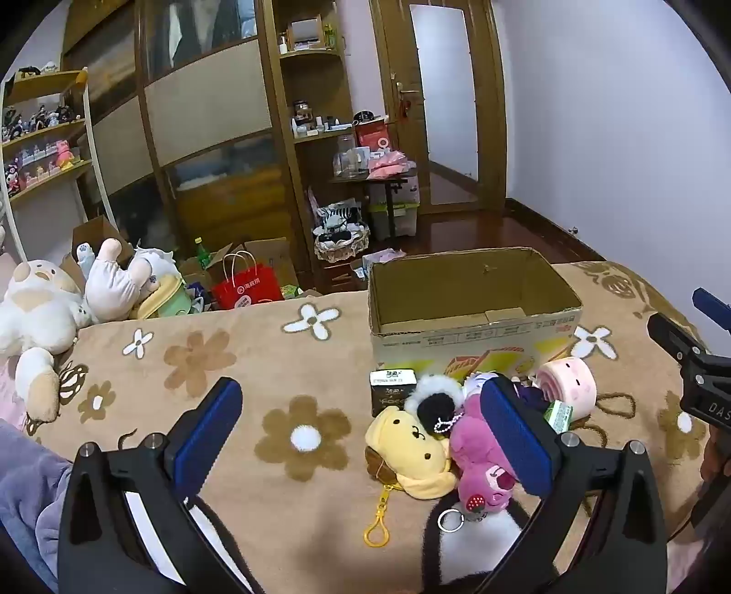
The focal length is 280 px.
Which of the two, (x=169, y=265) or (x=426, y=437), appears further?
(x=169, y=265)

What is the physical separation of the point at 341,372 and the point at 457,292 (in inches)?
7.88

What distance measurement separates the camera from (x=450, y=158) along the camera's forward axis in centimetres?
181.5

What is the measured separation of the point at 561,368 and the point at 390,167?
1042mm

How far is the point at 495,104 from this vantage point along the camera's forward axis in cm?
152.3

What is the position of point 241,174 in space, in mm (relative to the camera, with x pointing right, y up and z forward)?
(-607, 629, 1235)

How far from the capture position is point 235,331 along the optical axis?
46.7 centimetres

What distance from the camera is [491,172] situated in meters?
1.838

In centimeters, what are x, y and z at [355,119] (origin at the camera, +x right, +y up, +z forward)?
(-3.5, 109.2, 146.6)

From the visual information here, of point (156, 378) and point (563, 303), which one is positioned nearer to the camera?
point (563, 303)

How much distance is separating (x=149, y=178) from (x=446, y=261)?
5.115ft

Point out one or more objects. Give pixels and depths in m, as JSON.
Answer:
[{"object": "flower-patterned blanket", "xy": [219, 366], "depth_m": 0.399}, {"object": "yellow dog plush", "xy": [411, 450], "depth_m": 0.230}, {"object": "black-and-white pompom charm", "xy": [432, 402], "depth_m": 0.249}, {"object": "open cardboard box", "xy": [475, 293], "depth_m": 0.396}, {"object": "pink strawberry bear plush", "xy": [480, 471], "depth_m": 0.186}]

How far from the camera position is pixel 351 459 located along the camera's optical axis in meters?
0.264

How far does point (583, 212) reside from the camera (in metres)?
1.200

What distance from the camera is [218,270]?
1005 millimetres

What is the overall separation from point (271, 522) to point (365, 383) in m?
0.207

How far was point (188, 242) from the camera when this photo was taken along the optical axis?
1.364 metres

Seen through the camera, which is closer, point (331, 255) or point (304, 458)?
point (304, 458)
